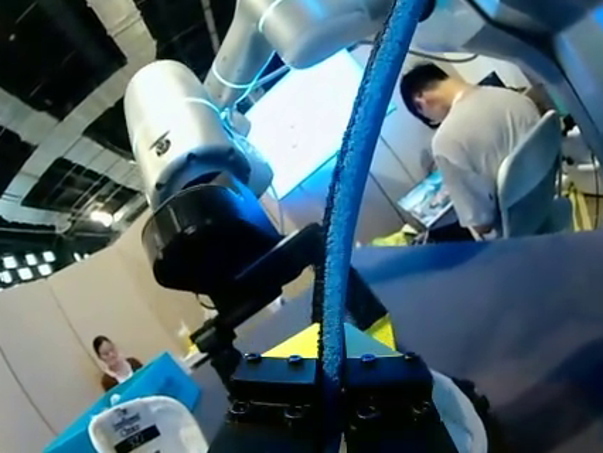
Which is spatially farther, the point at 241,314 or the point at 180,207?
the point at 241,314

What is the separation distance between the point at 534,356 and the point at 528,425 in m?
0.066

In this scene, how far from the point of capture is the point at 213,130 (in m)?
0.231

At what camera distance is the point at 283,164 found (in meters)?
2.036

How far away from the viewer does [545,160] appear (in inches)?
26.74

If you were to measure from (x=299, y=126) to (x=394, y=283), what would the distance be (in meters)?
1.600

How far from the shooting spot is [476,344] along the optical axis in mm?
233

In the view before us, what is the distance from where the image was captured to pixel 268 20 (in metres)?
0.353

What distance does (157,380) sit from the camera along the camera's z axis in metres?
0.541

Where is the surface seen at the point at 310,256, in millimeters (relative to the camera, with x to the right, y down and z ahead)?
(6, 20, 193)

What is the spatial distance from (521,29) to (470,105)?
43.1cm

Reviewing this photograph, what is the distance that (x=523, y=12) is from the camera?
0.251 metres

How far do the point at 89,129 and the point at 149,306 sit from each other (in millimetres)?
4070

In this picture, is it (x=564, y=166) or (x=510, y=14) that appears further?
(x=564, y=166)

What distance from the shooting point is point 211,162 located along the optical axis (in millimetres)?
225

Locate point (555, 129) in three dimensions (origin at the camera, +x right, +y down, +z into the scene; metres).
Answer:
(0.806, -0.304, 0.664)

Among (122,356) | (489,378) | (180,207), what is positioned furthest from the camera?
(122,356)

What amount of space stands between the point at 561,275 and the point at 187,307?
2.737m

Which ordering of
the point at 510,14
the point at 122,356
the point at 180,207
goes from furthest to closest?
1. the point at 122,356
2. the point at 510,14
3. the point at 180,207

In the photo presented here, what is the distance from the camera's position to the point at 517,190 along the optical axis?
68.8cm

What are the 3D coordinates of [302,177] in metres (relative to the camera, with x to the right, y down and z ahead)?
(0.003, -0.332, 2.028)

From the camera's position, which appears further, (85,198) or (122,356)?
(85,198)

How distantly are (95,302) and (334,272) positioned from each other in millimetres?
2815
